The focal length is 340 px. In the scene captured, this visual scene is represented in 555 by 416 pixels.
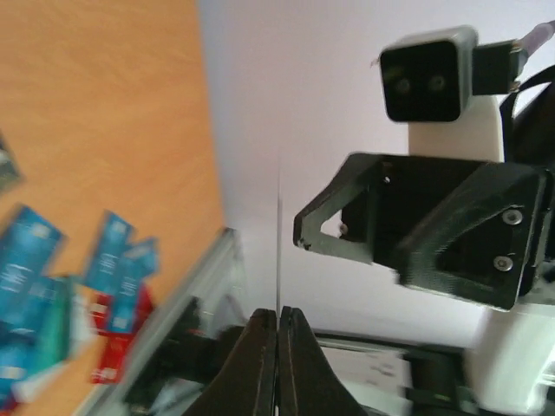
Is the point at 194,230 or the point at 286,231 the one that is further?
the point at 286,231

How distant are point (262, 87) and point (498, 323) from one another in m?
0.494

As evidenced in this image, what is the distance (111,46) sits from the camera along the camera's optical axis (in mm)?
363

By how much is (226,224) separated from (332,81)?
1.260 ft

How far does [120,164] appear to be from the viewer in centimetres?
39.1

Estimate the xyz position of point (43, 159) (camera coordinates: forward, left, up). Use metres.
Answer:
(0.295, 0.203, 0.040)

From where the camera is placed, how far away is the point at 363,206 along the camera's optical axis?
0.191m

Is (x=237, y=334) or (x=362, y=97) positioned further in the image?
(x=362, y=97)

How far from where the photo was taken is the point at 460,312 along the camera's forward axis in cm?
71.4

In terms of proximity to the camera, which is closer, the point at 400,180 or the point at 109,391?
the point at 400,180

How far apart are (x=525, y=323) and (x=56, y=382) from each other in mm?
438

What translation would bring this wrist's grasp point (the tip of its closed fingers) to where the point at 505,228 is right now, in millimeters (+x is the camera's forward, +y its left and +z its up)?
(48, -98, 24)

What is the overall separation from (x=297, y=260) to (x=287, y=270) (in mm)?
41

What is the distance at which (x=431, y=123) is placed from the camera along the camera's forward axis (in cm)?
18.5

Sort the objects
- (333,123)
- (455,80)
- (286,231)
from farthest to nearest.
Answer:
(286,231), (333,123), (455,80)

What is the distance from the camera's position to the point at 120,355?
413mm

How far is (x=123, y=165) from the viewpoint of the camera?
396 millimetres

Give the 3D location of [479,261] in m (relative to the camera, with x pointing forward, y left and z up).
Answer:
(0.153, -0.093, -0.025)

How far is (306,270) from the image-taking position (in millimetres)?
776

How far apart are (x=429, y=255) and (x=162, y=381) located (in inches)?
19.53

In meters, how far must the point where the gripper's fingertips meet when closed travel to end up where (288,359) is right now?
0.028

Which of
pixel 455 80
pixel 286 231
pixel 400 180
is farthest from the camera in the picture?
pixel 286 231

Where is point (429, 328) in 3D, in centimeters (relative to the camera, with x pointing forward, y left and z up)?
(75.3, -34.6, -27.4)

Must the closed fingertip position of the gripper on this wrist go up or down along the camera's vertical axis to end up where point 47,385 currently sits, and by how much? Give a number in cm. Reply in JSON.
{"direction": "down", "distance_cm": 13.5}

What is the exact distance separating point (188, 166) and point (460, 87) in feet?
1.465

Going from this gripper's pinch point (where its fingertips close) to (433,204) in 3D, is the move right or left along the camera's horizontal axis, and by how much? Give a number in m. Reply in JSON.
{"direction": "right", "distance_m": 0.085}

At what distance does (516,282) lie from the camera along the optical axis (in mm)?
144
